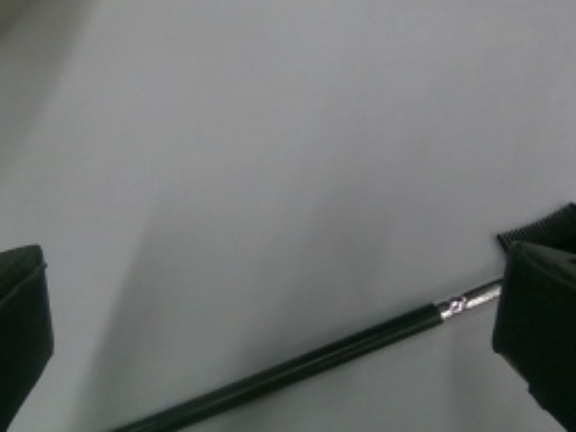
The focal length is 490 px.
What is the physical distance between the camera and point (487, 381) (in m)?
0.13

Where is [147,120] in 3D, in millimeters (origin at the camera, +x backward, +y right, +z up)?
(-139, -41, 28)

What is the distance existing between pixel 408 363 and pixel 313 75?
8.5cm

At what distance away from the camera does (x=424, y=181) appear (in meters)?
0.14

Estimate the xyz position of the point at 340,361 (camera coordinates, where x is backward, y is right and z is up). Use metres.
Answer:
(-0.129, 0.013, -0.038)

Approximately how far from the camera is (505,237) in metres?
0.14

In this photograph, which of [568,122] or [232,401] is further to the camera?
[568,122]

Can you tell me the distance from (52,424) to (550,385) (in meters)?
0.11

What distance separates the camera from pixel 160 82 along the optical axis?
0.463 feet

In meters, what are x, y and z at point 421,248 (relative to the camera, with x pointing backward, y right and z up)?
(-0.139, 0.036, -0.009)

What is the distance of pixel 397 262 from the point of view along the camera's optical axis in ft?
0.45

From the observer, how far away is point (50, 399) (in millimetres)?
121

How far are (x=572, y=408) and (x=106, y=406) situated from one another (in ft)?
0.34

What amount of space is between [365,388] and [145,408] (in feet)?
0.19

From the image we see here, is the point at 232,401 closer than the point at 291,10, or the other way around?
the point at 232,401

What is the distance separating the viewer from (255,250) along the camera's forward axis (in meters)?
0.13

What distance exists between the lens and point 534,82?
0.500 ft

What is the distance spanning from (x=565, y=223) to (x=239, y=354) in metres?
0.10

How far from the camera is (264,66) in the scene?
5.72 inches

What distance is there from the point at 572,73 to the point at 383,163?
0.204 feet
